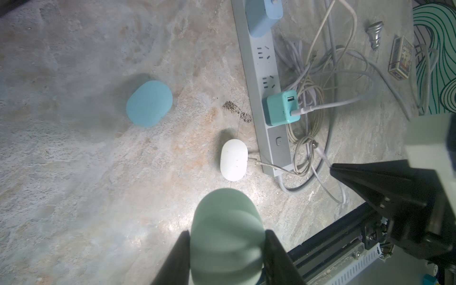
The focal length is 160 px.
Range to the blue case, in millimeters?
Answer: 198
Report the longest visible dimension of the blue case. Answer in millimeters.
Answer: 59
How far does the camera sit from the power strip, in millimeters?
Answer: 248
